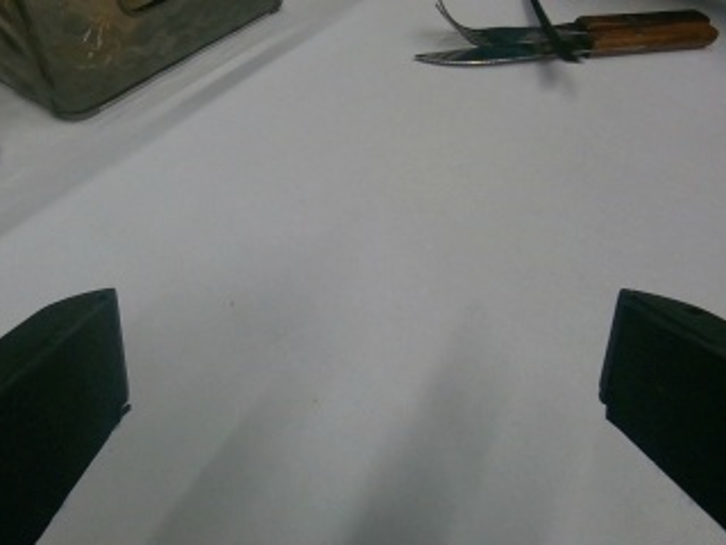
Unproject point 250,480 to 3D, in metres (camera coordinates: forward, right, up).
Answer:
(0.118, -0.028, -0.051)

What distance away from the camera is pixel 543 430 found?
0.467ft

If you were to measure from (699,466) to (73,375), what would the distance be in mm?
88

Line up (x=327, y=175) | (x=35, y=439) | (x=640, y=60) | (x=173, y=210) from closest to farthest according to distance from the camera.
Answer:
(x=35, y=439)
(x=173, y=210)
(x=327, y=175)
(x=640, y=60)

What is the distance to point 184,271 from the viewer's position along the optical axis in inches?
6.03

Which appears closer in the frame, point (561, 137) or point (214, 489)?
point (214, 489)

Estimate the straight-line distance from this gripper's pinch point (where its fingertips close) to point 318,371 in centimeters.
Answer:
3.6

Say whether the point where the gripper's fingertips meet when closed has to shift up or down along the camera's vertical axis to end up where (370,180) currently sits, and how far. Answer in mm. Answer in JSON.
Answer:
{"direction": "up", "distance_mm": 44}

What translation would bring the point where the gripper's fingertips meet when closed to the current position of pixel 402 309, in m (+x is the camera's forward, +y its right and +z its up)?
(0.046, 0.013, -0.004)

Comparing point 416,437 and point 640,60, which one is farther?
point 640,60

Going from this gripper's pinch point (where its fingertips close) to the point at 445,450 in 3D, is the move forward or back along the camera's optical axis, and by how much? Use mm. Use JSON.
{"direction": "forward", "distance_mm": 19}

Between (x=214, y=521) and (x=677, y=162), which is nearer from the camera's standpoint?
(x=214, y=521)

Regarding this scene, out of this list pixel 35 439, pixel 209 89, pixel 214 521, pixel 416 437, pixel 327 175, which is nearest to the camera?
pixel 35 439

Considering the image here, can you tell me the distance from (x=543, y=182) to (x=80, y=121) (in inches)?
7.62

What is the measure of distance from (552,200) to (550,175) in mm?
17

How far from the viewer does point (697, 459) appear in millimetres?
71

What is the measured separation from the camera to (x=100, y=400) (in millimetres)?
75

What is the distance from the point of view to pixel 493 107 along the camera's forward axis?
24.8 cm

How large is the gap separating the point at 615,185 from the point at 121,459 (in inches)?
8.57

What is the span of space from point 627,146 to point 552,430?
16.3 cm

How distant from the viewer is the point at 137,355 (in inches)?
5.22

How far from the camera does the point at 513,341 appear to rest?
6.31 inches

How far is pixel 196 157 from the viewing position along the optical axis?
0.616 ft

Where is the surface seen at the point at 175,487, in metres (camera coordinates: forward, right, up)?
(0.114, -0.045, -0.051)

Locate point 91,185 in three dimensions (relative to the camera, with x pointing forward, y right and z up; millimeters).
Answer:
(169, -98, 32)

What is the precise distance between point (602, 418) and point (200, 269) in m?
0.129

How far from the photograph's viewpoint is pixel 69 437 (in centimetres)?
6.7
